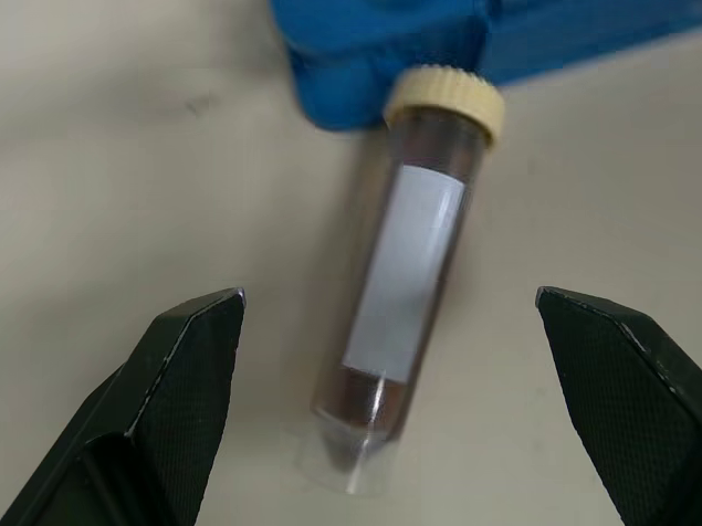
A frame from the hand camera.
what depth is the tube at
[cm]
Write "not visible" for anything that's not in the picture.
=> 11.8
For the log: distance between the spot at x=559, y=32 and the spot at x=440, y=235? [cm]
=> 7.6
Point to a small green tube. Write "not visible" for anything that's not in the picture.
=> not visible
